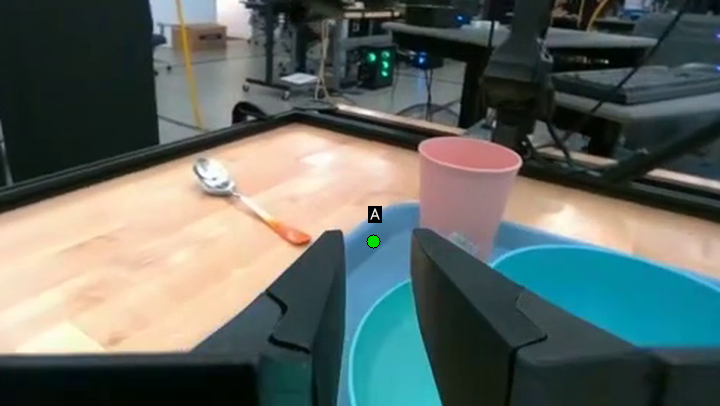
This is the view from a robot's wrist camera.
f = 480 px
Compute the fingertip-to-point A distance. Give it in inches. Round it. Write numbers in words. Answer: thirteen inches
